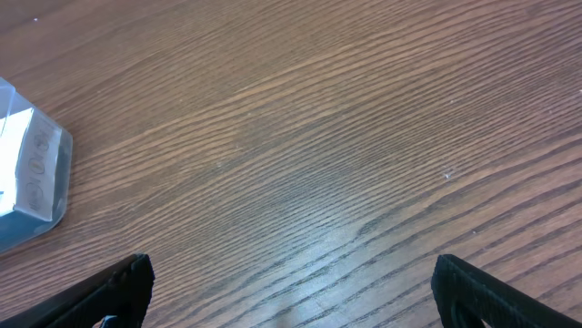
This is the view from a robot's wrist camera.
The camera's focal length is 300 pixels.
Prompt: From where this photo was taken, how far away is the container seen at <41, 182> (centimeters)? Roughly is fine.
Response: 24 centimeters

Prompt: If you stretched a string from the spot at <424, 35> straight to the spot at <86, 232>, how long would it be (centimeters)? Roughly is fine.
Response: 33 centimeters

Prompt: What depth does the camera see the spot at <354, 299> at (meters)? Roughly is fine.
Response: 0.17 meters

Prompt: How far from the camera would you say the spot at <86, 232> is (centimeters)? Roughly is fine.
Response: 24 centimeters

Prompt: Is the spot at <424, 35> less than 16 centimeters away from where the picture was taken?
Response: No

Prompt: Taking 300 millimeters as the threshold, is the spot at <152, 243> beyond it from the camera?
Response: No

